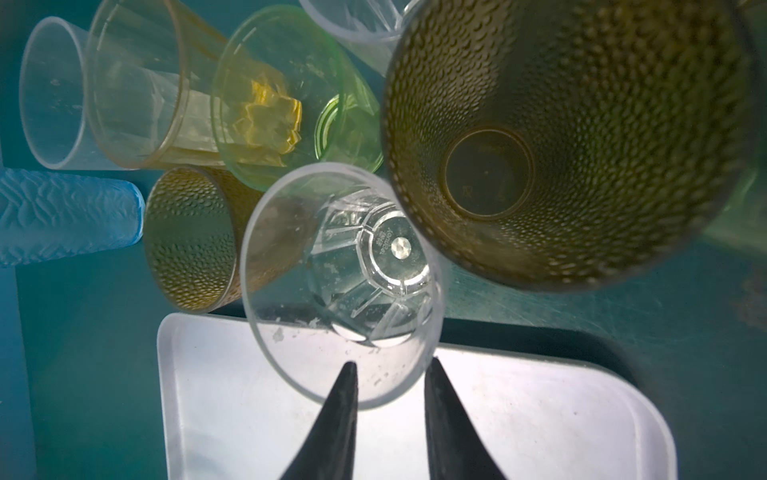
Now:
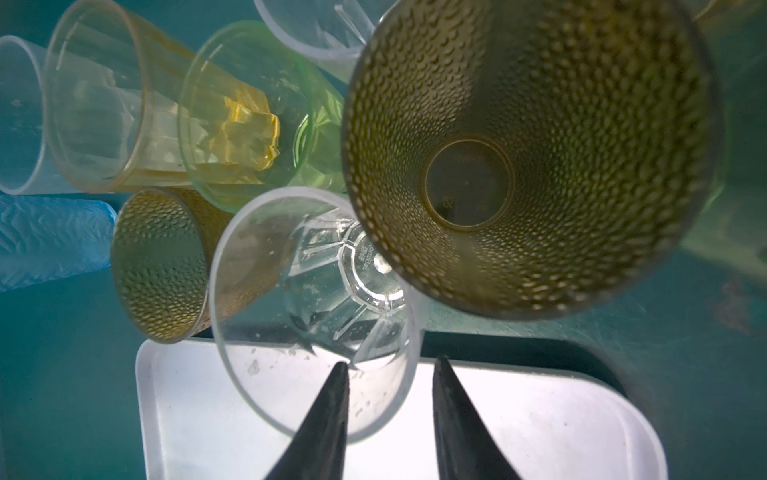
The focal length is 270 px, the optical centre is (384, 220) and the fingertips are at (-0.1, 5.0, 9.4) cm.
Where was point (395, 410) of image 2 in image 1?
[412, 382]
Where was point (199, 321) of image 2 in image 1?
[226, 294]
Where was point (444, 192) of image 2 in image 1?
[464, 181]
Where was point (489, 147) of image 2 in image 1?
[510, 137]
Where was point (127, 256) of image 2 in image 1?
[157, 231]
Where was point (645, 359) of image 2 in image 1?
[660, 353]
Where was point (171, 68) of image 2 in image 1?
[206, 50]
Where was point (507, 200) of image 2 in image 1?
[527, 190]
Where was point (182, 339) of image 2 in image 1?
[207, 311]
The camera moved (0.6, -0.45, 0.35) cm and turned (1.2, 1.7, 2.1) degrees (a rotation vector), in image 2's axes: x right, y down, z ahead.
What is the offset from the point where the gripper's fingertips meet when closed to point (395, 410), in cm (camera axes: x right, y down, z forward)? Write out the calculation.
Match in image 1: (412, 382)
Lens distortion: small
With the camera's turn undone = (412, 382) rotated by (-1.2, -1.7, -2.1) degrees = (410, 388)
Parallax in y = 388 − 410 = -22 px
Pixels from centre = 388 − 220 = 168 px
Depth = (focal length × move down − pixels from centre × move ahead) / parallax = (270 × (-0.45) − 168 × 0.35) / (-22) = (-121.5 − 58.8) / (-22) = -180.3 / (-22) = 8.2 cm
Right of the camera ≈ 0.3 cm
Down from the camera ≈ 5.4 cm
From the fingertips = (right, down, depth) − fingertips = (0.3, 5.4, 8.2) − (-0.1, 5.0, 9.4) = (0.4, 0.4, -1.2) cm
Between the fingers? yes
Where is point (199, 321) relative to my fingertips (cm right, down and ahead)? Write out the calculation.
Match in image 1: (226, 294)
Lens distortion: small
With the camera's turn undone = (226, 294) rotated by (-1.2, -1.7, -2.1) degrees = (217, 308)
Parallax in x = 217 − 199 = 18 px
Pixels from centre = 217 − 384 = -167 px
Depth = (focal length × move right − pixels from centre × move ahead) / parallax = (270 × 0.6 − (-167) × 0.35) / 18 = (162 − (-58.45)) / 18 = 220.45 / 18 = 12.2 cm
Right of the camera ≈ -8.4 cm
Down from the camera ≈ 4.3 cm
From the fingertips = (right, down, depth) − fingertips = (-8.4, 4.3, 12.2) − (-0.1, 5.0, 9.4) = (-8.3, -0.7, 2.8) cm
Between the fingers? no
